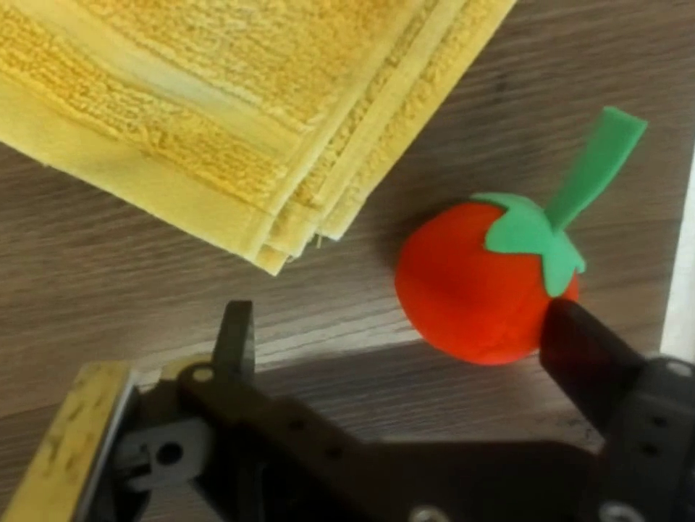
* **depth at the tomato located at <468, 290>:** 16 cm
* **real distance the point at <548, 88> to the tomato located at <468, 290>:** 7 cm
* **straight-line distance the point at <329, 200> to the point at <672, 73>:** 12 cm
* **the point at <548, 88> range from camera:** 17 cm
